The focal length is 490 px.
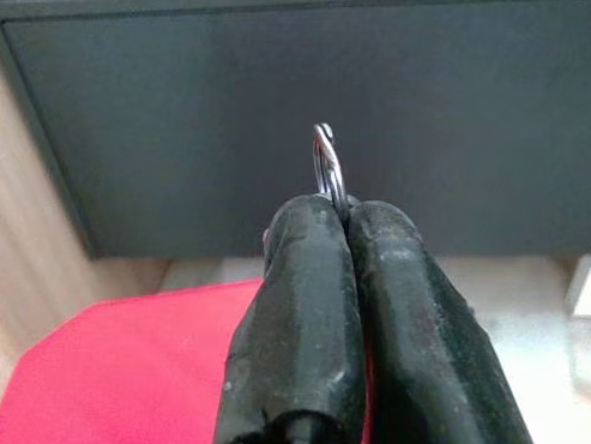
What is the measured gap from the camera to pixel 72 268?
2.133 feet

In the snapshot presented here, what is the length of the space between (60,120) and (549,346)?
2.619ft

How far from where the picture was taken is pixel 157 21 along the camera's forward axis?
48.0cm

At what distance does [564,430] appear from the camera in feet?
2.247

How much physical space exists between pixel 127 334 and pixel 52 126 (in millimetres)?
379

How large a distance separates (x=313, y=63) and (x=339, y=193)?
421 millimetres

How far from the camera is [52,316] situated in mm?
610

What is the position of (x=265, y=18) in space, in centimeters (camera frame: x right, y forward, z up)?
(-2.9, 46.8, 19.6)

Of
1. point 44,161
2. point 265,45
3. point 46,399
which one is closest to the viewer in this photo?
point 46,399

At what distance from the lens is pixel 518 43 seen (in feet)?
1.494

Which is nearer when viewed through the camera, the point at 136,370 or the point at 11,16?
the point at 136,370

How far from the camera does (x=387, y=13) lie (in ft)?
1.488

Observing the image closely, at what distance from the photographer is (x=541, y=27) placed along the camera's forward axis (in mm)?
444

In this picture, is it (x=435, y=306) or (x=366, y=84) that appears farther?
(x=366, y=84)

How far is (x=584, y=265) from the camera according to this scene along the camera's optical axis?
80.3 cm

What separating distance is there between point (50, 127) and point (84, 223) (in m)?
0.139

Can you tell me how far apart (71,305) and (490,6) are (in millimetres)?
603

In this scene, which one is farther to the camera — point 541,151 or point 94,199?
point 94,199

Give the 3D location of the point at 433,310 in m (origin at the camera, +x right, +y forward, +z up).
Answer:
(0.017, 0.061, -0.011)

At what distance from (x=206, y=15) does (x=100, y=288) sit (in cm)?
43.0

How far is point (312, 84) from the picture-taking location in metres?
0.502

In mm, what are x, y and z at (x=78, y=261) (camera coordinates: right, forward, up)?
(-290, 662, -52)

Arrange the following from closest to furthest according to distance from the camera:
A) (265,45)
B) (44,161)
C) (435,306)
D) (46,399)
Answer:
(435,306) < (46,399) < (265,45) < (44,161)
